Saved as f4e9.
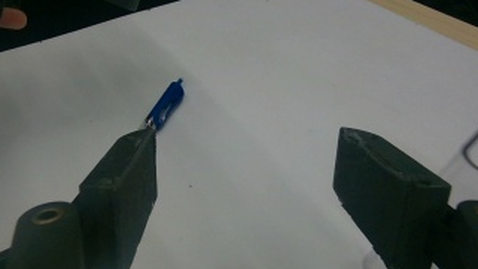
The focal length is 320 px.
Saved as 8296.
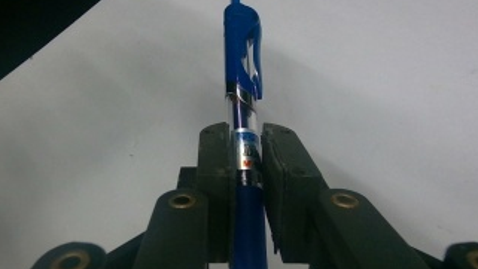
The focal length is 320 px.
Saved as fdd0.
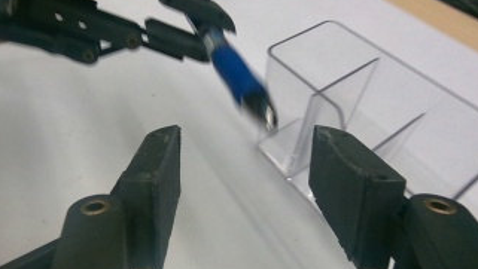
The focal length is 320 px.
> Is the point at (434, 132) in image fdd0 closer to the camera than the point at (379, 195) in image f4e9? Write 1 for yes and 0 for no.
0
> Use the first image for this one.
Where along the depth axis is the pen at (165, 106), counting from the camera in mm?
260
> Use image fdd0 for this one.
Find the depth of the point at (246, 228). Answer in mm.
239
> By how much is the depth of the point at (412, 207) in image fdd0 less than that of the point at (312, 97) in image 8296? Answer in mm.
101
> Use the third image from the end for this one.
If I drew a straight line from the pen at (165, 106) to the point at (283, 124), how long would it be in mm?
96
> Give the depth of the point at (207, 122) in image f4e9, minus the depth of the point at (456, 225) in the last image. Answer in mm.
195
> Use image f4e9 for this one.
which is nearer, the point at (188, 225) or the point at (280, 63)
point at (188, 225)
